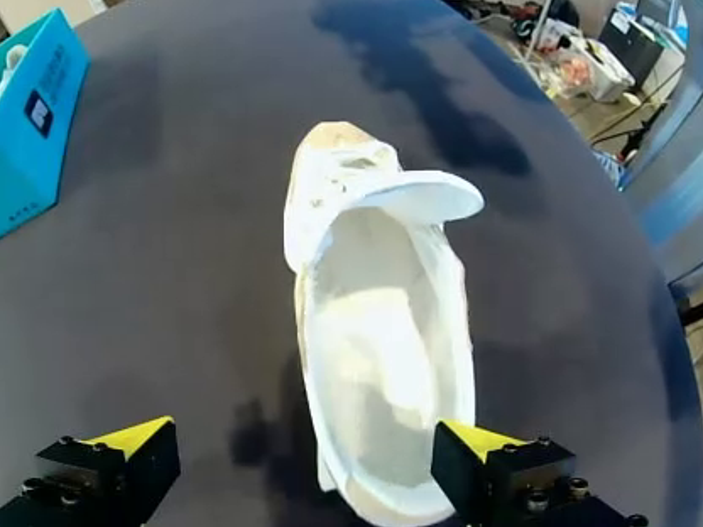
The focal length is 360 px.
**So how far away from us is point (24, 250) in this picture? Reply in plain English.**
The depth at point (24, 250) is 27.9 centimeters.

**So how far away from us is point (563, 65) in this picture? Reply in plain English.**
The depth at point (563, 65) is 160.2 centimeters.

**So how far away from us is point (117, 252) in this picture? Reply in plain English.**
The depth at point (117, 252) is 28.2 centimeters.

